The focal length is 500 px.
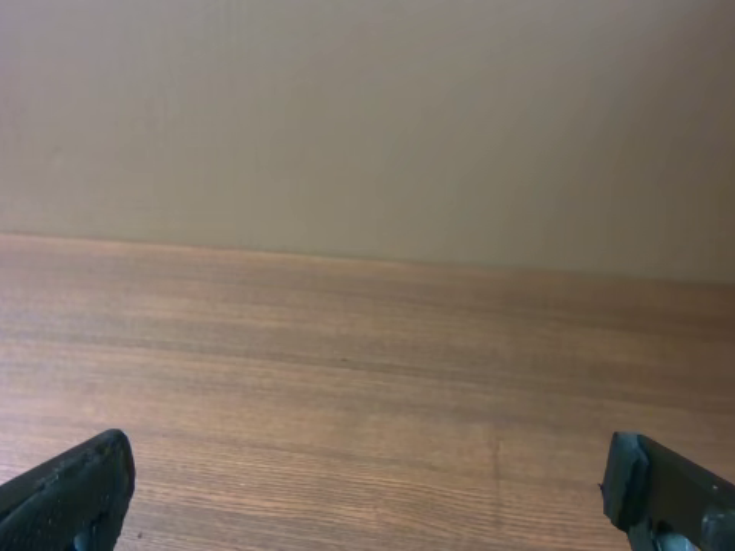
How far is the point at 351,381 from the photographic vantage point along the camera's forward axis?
0.408 m

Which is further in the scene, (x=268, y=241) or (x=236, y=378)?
(x=268, y=241)

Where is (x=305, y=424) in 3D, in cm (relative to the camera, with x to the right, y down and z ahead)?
(-4.5, 10.9, 36.3)

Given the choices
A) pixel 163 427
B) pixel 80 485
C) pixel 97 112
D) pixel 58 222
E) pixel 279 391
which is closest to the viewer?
pixel 80 485

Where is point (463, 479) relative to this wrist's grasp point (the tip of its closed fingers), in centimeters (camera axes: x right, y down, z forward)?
(6.1, 9.8, 22.6)

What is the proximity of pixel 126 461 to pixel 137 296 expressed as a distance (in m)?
0.479

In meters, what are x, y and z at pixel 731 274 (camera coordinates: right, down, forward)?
(0.443, -0.001, 0.591)

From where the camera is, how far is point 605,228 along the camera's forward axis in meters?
0.586

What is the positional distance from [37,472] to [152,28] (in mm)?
590

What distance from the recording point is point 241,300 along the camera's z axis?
0.528 m

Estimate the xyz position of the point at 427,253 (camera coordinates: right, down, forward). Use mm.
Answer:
(77, -28, 628)

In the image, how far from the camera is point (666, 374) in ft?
1.398

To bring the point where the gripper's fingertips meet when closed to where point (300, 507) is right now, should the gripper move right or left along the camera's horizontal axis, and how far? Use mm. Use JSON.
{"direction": "left", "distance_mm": 42}

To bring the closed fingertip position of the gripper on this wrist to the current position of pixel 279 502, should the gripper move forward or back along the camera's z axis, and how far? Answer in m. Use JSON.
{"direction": "forward", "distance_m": 0.207}

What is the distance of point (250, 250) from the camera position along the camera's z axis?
2.122 feet

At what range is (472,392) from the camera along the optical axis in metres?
0.399

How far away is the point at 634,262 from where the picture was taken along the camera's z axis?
600 millimetres

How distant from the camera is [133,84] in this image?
0.576 meters

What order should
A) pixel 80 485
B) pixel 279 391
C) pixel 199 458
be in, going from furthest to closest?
pixel 279 391 → pixel 199 458 → pixel 80 485

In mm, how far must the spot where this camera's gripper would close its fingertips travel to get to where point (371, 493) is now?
238

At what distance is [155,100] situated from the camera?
22.88 inches

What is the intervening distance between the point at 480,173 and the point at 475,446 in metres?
0.334

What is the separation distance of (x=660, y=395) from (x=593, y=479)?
4.98 inches

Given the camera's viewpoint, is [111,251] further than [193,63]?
Yes

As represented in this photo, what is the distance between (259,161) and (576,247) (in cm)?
39.9

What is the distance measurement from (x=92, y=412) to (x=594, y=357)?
16.47 inches

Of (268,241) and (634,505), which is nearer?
(634,505)
